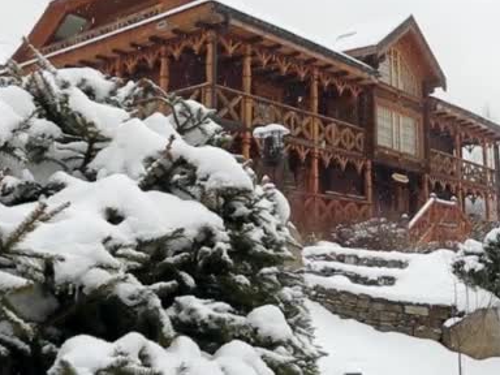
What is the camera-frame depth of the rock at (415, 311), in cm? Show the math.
Opposite edges: (404, 309), (428, 311)
Physical size across the view ≈ 32.4 cm
Size in the image = √((428 - 404)² + (311 - 309)²) = 24 px
Focal length ≈ 700 px
Depth = focal length · physical size / size in the image = 700 · 32.4 / 24 = 945.0 cm
